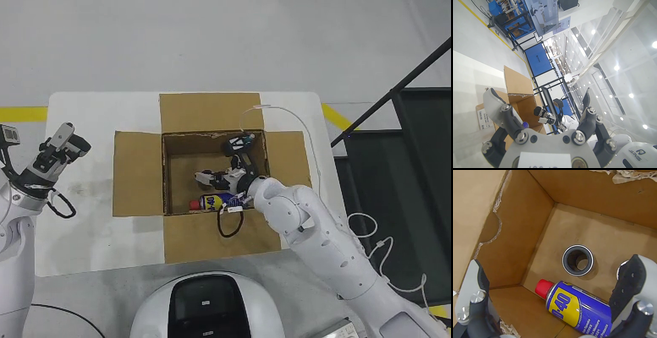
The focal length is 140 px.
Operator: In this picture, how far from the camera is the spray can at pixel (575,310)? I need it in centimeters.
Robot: 22.6 centimetres
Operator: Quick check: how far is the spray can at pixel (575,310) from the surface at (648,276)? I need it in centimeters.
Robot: 17.5 centimetres
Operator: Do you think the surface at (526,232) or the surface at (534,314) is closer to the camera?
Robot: The surface at (534,314)
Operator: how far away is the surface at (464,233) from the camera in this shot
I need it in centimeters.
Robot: 20.6 centimetres
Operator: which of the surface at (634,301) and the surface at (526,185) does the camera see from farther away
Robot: The surface at (526,185)
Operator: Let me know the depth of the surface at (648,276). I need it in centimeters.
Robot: 7.1 centimetres
